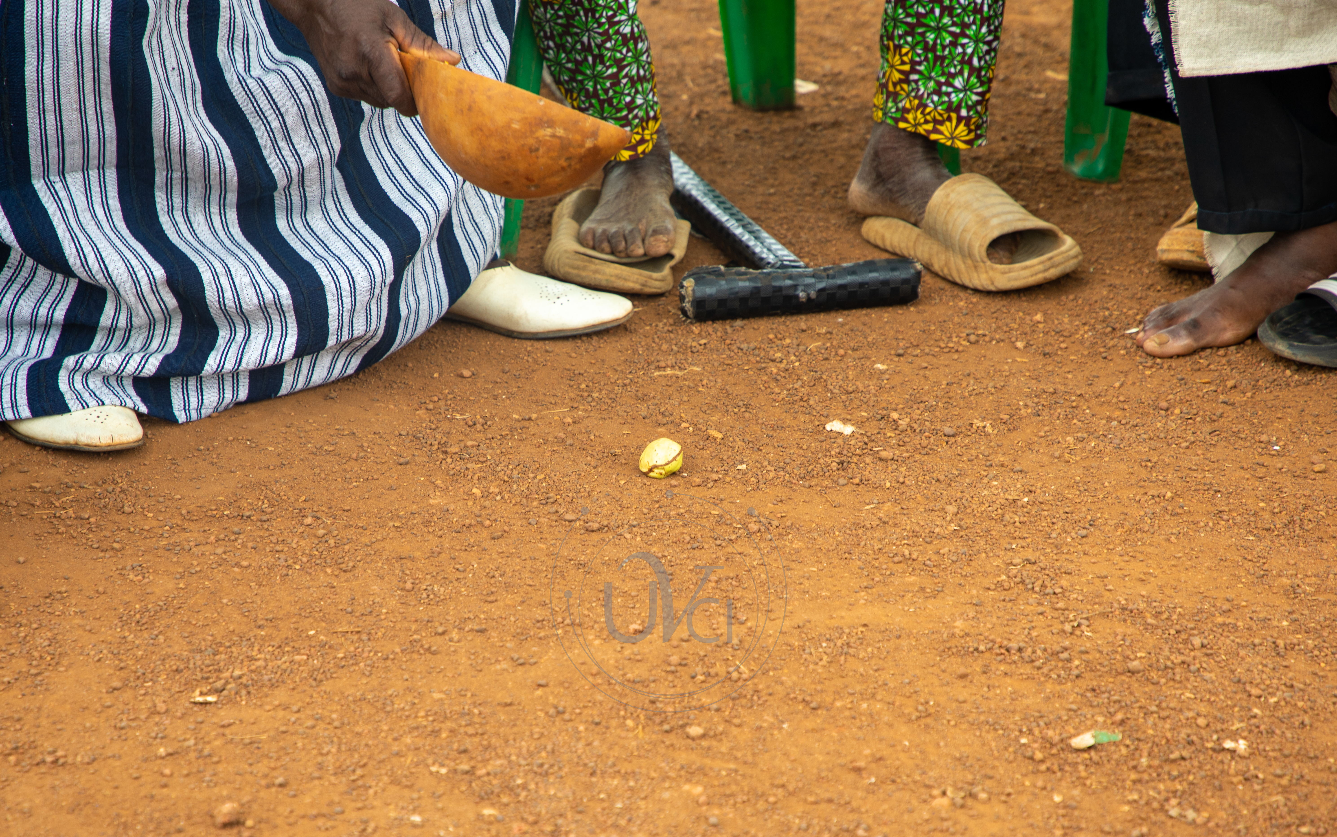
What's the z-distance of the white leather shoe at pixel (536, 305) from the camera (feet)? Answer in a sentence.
Its depth is about 5.7 feet.
